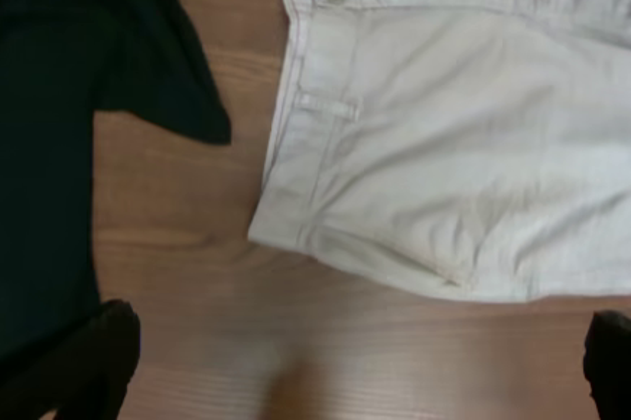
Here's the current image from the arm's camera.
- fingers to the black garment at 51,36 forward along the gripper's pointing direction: 31 centimeters
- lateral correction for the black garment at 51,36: left
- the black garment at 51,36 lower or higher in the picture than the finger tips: higher
